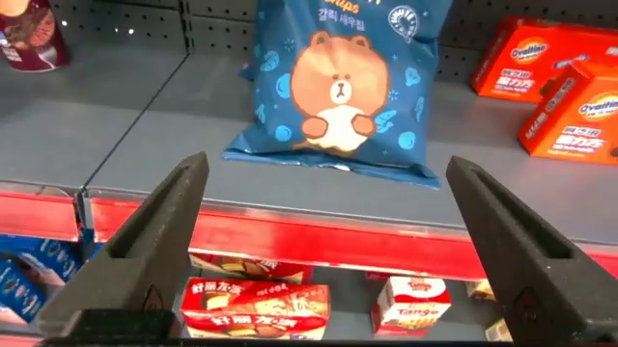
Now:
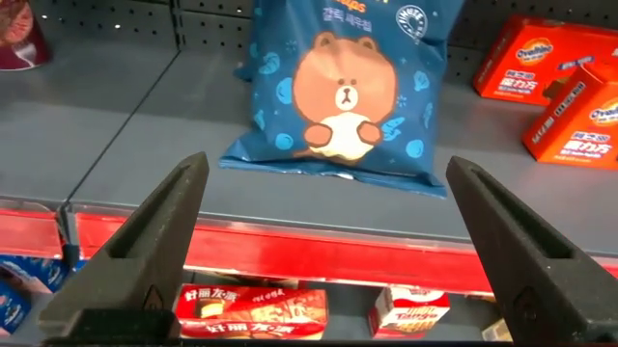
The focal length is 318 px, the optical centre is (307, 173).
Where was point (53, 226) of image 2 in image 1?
[71, 211]
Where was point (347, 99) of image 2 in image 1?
[341, 93]
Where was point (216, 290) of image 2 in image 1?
[222, 284]
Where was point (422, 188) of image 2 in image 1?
[416, 179]
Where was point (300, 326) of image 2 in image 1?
[303, 319]
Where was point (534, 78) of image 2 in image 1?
[530, 77]
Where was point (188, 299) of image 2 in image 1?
[195, 291]
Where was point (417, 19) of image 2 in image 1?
[408, 19]
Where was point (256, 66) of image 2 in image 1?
[258, 65]
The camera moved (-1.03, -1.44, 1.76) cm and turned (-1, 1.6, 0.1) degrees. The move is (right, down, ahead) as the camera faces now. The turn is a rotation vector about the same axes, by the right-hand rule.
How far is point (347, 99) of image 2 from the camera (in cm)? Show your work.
Same point in image 1: (341, 93)
Lens distortion: small
With the camera's turn undone = (341, 93) rotated by (1, -1.6, -0.1) degrees = (332, 87)
Shift in x = 332 - 347 = -15 px
Pixels from centre = 332 - 307 = 25 px
Depth = (focal length * move right - pixels from centre * move ahead) / shift = (318 * (-1.03) - 25 * 1.76) / (-15) = (-327.54 - 44) / (-15) = -371.54 / (-15) = 24.8 cm
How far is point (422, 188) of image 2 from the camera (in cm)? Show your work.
Same point in image 1: (416, 179)
Lens distortion: small
With the camera's turn undone = (416, 179) rotated by (1, -1.6, -0.1) degrees = (406, 173)
Shift in x = 406 - 422 = -16 px
Pixels from centre = 406 - 307 = 99 px
Depth = (focal length * move right - pixels from centre * move ahead) / shift = (318 * (-1.03) - 99 * 1.76) / (-16) = (-327.54 - 174.24) / (-16) = -501.78 / (-16) = 31.4 cm
